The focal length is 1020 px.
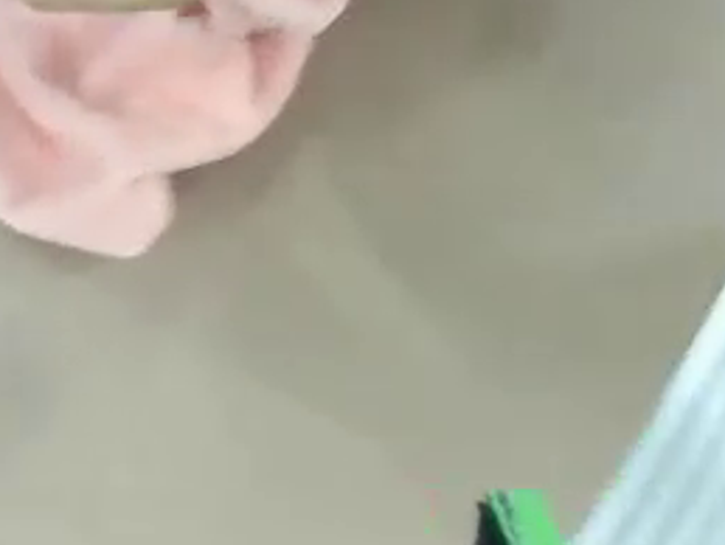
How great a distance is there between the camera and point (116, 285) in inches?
23.08

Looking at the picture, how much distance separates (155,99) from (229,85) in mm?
48

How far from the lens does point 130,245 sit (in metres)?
0.59

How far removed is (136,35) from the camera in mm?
636

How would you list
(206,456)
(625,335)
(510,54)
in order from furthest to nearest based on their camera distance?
1. (510,54)
2. (625,335)
3. (206,456)

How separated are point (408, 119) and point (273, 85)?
0.295 ft

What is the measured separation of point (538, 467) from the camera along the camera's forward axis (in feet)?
1.95

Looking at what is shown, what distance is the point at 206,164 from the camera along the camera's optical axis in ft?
2.03

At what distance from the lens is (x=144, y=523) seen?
0.55 m

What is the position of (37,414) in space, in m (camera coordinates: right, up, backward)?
(-0.183, -0.082, -0.555)

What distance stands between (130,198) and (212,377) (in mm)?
122

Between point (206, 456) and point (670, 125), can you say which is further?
point (670, 125)

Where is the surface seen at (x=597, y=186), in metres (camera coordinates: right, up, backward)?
(0.156, 0.055, -0.659)

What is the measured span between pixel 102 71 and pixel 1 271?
0.478 ft

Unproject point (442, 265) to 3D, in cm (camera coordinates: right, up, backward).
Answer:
(4.9, 0.4, -62.3)

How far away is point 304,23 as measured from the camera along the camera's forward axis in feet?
1.90

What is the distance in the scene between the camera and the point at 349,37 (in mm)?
665

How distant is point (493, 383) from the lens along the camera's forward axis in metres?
0.60

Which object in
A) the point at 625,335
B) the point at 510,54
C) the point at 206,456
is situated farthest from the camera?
the point at 510,54

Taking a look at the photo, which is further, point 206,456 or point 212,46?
point 212,46

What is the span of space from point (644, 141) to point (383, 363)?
24.3 centimetres

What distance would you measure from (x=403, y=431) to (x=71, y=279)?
0.21 metres

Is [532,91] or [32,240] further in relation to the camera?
[532,91]
